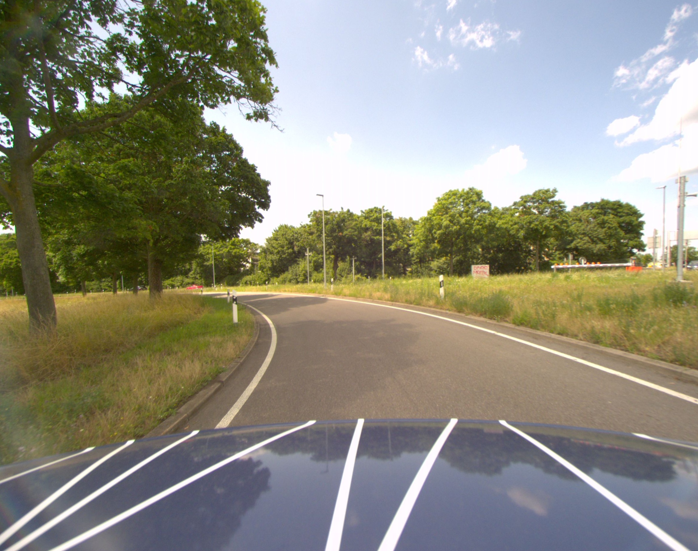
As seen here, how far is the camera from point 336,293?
66.2ft

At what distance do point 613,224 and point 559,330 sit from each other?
1955 inches

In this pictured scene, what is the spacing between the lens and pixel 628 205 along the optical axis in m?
43.9

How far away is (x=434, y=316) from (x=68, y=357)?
9430 millimetres

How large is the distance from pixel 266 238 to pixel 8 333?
172ft

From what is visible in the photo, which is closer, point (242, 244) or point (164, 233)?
point (164, 233)

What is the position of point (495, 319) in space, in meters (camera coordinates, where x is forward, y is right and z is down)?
(7.23, 3.95, 1.20)

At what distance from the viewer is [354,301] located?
17.2 meters

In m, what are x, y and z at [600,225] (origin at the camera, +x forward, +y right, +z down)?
(40.68, 38.67, -7.60)

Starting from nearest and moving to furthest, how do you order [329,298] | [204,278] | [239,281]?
[329,298], [239,281], [204,278]

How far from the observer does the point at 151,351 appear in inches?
260

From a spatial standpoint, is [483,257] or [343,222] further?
[483,257]

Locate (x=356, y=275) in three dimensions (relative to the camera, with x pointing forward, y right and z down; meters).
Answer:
(43.76, 1.30, 0.07)

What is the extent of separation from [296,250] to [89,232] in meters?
39.7

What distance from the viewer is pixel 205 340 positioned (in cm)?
765

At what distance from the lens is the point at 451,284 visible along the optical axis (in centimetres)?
2033

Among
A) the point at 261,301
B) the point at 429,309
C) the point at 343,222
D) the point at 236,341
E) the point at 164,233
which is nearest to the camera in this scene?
the point at 236,341

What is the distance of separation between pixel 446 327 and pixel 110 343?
8379mm

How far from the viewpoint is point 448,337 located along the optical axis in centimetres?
680

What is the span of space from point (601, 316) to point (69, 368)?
33.1 feet

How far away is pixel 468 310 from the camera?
8.35 m

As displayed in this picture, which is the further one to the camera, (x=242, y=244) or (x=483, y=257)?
(x=242, y=244)

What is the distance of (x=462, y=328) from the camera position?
300 inches
